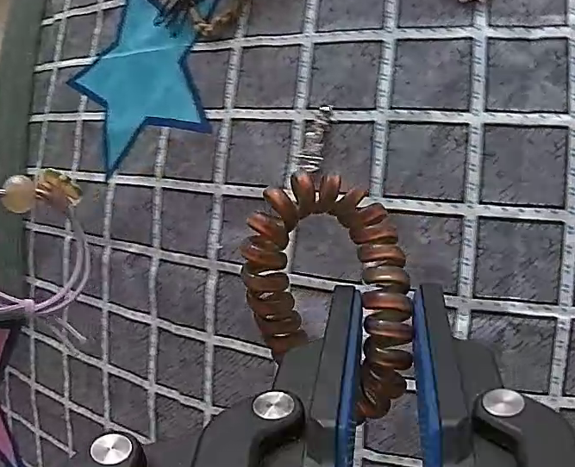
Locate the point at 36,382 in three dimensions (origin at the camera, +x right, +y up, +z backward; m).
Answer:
(-0.193, -0.115, -0.362)

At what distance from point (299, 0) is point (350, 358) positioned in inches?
8.42

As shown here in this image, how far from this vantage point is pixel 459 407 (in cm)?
7.9

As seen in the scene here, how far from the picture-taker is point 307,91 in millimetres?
252

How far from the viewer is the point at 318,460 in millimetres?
75

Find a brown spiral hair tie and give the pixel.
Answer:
(328, 263)

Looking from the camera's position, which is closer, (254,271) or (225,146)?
(254,271)

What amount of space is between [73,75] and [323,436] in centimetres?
34.1

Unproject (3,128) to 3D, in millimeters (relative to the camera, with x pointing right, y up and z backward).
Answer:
(-215, 70, -351)

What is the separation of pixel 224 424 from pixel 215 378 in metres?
0.202

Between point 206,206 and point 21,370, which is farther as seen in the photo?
point 21,370

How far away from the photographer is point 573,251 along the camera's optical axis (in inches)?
7.51

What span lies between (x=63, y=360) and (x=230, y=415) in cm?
30.7

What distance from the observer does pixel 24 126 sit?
0.368 meters

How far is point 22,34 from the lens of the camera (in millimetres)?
360

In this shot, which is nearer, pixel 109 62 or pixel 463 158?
pixel 463 158

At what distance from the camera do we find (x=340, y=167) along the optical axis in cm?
24.2

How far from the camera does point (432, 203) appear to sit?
8.66 inches
